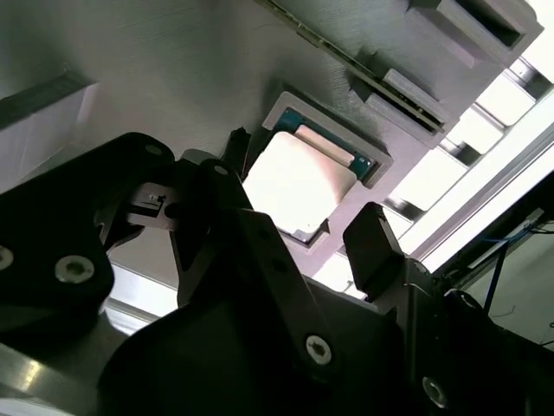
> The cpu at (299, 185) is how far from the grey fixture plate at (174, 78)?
69 mm
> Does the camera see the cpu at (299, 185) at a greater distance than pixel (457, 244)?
nope
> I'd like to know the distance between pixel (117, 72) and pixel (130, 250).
96 mm
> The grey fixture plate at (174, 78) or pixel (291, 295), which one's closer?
pixel (291, 295)
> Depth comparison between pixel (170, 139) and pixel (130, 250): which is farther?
pixel (130, 250)
